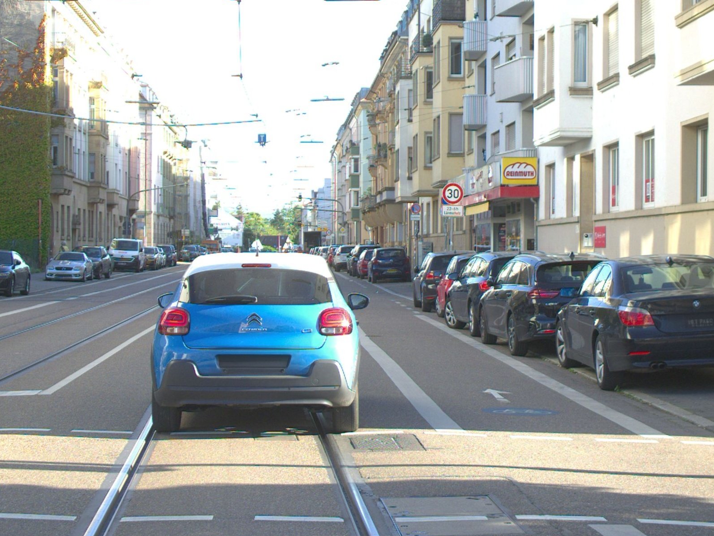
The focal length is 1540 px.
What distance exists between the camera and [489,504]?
9.22 meters

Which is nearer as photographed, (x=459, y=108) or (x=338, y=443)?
(x=338, y=443)

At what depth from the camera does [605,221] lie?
39.1 meters

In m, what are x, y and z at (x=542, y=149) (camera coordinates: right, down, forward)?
(5.54, -3.54, 46.13)

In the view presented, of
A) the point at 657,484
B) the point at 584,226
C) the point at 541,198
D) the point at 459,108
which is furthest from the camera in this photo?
the point at 459,108

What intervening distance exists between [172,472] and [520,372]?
31.3 ft

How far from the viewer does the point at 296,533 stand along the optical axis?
8.29 metres

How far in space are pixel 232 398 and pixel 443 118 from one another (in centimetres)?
6412

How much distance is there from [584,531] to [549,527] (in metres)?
0.23

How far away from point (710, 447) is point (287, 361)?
11.7 ft

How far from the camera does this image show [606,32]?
3774cm

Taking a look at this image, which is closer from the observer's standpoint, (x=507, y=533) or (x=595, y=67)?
(x=507, y=533)

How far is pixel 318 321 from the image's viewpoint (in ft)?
38.6

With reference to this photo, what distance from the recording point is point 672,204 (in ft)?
102

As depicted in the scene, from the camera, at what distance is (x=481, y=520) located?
8730mm

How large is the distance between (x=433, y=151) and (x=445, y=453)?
64.0m

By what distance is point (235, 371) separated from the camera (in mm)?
11691

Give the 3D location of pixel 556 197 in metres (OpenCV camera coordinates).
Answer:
(5.84, -2.04, 45.18)

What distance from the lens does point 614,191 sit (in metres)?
36.9

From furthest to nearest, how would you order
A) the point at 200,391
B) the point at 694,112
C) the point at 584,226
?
the point at 584,226
the point at 694,112
the point at 200,391

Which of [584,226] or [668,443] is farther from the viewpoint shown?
[584,226]

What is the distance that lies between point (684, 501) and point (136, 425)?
526 centimetres

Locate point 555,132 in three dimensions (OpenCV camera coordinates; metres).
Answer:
(5.20, -3.53, 40.51)
